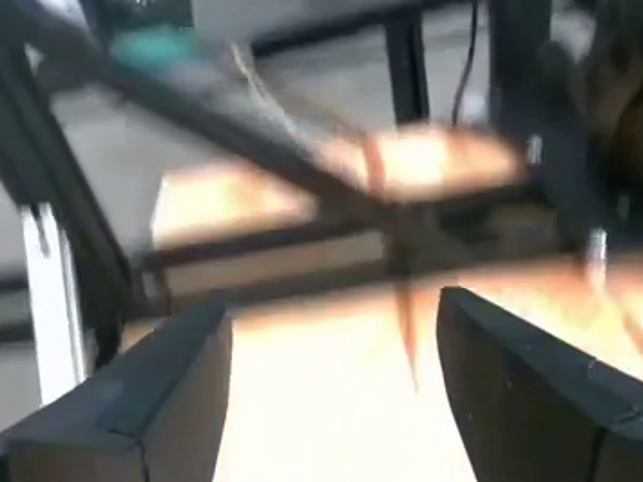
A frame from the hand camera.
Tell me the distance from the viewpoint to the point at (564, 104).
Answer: 431 millimetres.
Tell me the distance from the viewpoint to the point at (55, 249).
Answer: 338 millimetres.
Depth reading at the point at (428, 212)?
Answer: 372 millimetres.
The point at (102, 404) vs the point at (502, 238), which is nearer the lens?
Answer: The point at (102, 404).
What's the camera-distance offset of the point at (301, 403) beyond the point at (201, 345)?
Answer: 256 millimetres.
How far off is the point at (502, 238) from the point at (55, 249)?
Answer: 274 millimetres.
